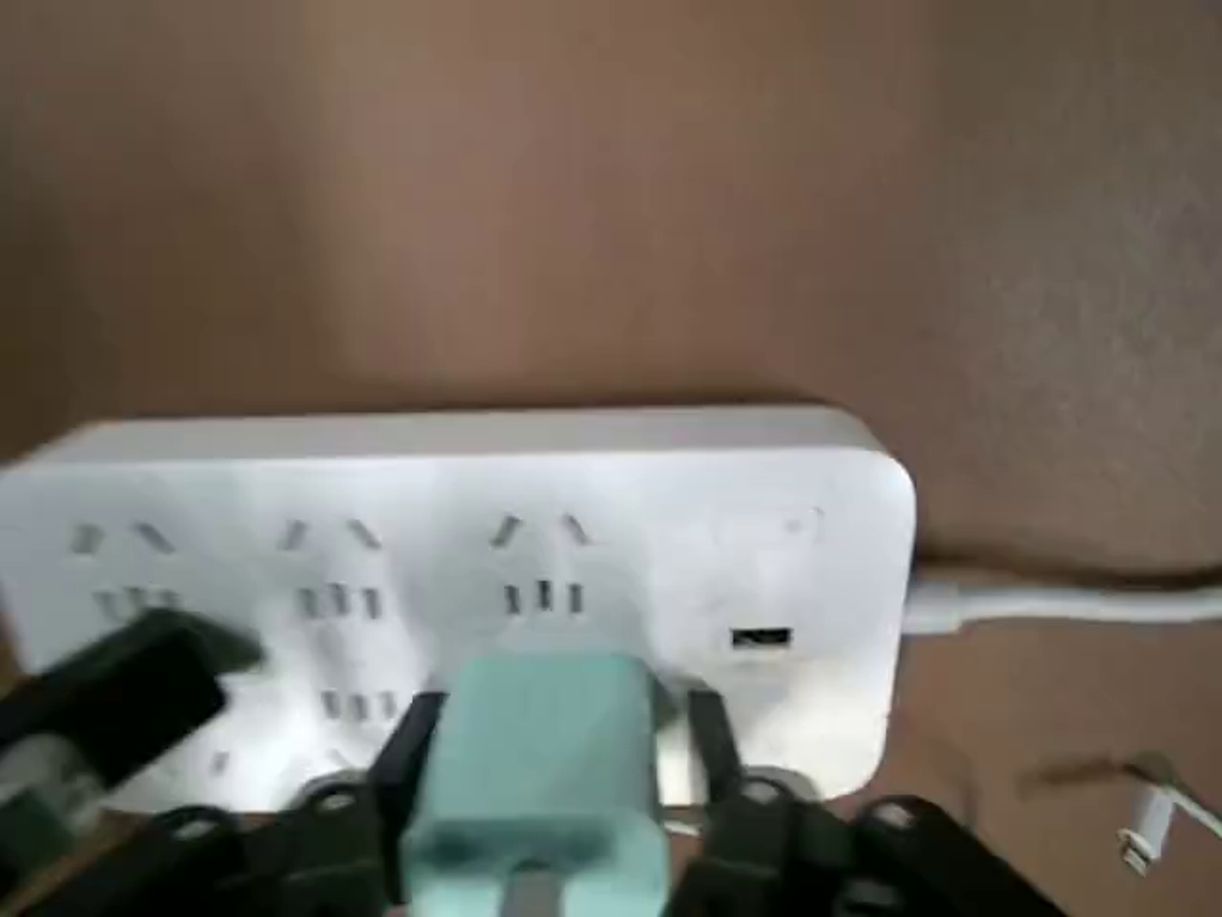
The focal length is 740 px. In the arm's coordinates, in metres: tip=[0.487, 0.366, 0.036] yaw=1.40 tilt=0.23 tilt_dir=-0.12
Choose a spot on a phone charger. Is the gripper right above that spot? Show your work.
Phone charger: at (543, 772)
Where the gripper would land: (573, 720)
Error right in the picture ≈ -0.002 m
Error up in the picture ≈ 0.018 m (measured in the arm's xy plane; from this camera angle, the point appears below the landing spot)
Picture right, in the arm's axes = (cos(yaw), sin(yaw)) = (cos(1.40), sin(1.40)) = (0.170, 0.985)
Picture up, in the arm's axes = (-sin(yaw), cos(yaw)) = (-0.985, 0.170)
Move = error right * picture right + error up * picture up = -0.002 * (0.170, 0.985) + 0.018 * (-0.985, 0.170) = (-0.018, 0.001) m
Target = tip + move = (0.487, 0.366) + (-0.018, 0.001) = (0.469, 0.367) m
Length of the move = sqrt((-0.018)^2 + 0.001^2) = 0.018 m
Lined up (within 0.02 m)? 0.018 < 0.02, so yes
